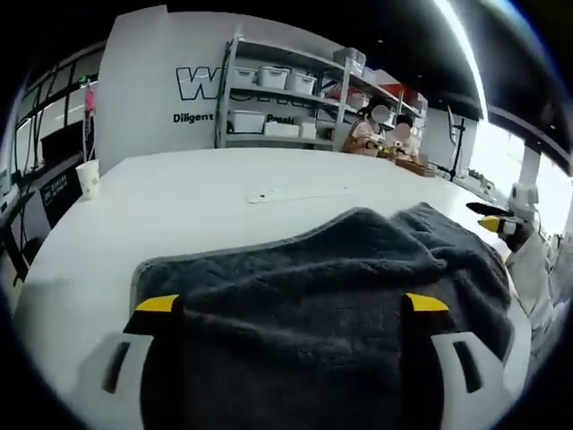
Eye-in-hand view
In the depth comparison of the point at [350, 139] and the point at [290, 134], the closer one is the point at [350, 139].
The point at [299, 143] sits two hundred seventy-nine centimetres from the camera.
Of the point at [421, 296] and the point at [428, 99], the one sitting further away is the point at [428, 99].
Of the point at [275, 342] and the point at [293, 311], the one in front from the camera's view is the point at [275, 342].
From the point at [293, 311] to the point at [421, 296] it is ten centimetres.
In the real scene, the point at [428, 99] and the point at [299, 143] are separated by four hundred fifty-six centimetres, point to point.
